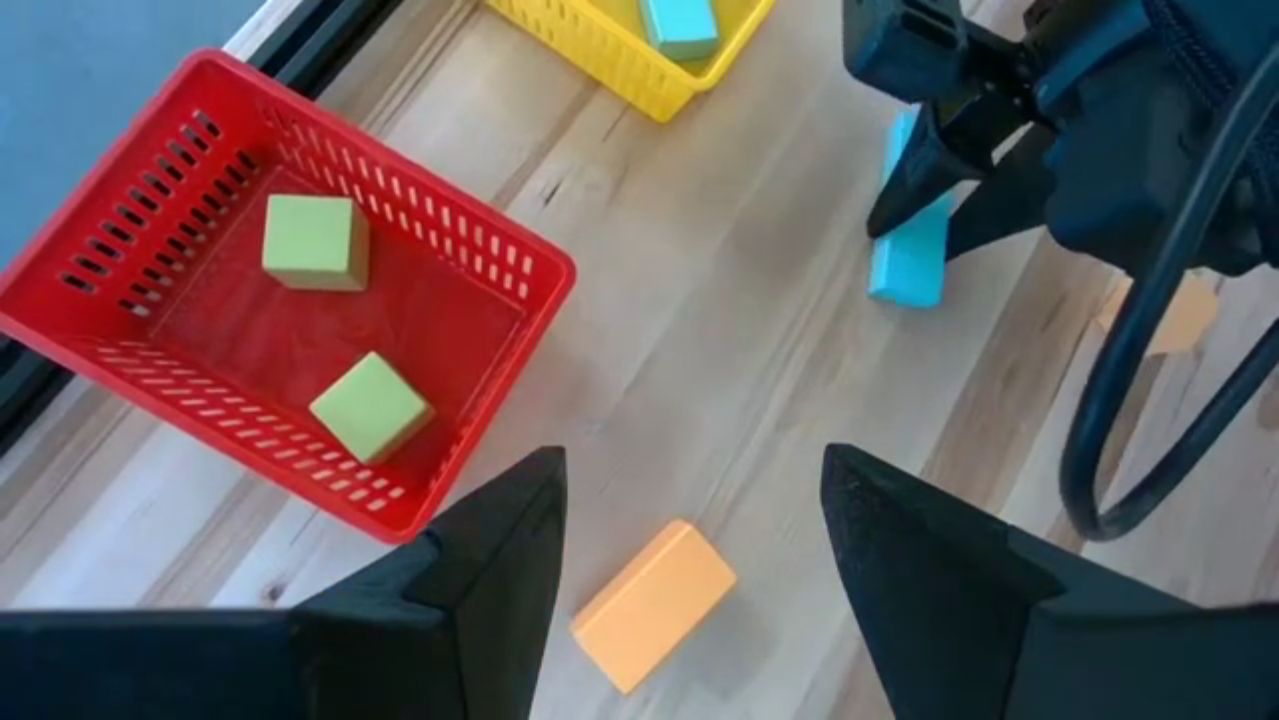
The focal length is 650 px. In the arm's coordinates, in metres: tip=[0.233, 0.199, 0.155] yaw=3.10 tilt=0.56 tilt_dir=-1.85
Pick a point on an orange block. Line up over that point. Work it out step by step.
Orange block: at (654, 601)
Spot straight below the gripper: (613, 487)
Error right in the image ≈ 0.014 m
Error up in the image ≈ -0.042 m
Image right, in the arm's axes = (cos(yaw), sin(yaw)) = (cos(3.10), sin(3.10)) = (-0.999, 0.042)
Image up, in the arm's axes = (-sin(yaw), cos(yaw)) = (-0.042, -0.999)
Move = error right · image right + error up · image up = 0.014 · (-0.999, 0.042) + (-0.042) · (-0.042, -0.999) = (-0.012, 0.043) m
Goal = tip + move = (0.233, 0.199) + (-0.012, 0.043) = (0.221, 0.242) m
Length of the move = √((-0.012)² + 0.043²) = 0.045 m
Lined up to begin with (within 0.02 m)? 0.045 ≥ 0.02, so no
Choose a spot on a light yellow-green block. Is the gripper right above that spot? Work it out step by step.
Light yellow-green block: at (370, 409)
Spot straight below the gripper: (613, 487)
Error right in the image ≈ -0.091 m
Error up in the image ≈ 0.028 m
Image right, in the arm's axes = (cos(yaw), sin(yaw)) = (cos(3.10), sin(3.10)) = (-0.999, 0.042)
Image up, in the arm's axes = (-sin(yaw), cos(yaw)) = (-0.042, -0.999)
Move = error right · image right + error up · image up = -0.091 · (-0.999, 0.042) + 0.028 · (-0.042, -0.999) = (0.090, -0.032) m
Goal = tip + move = (0.233, 0.199) + (0.090, -0.032) = (0.323, 0.167) m
Length of the move = √(0.090² + (-0.032)²) = 0.096 m
Lined up (within 0.02 m)? 0.096 ≥ 0.02, so no
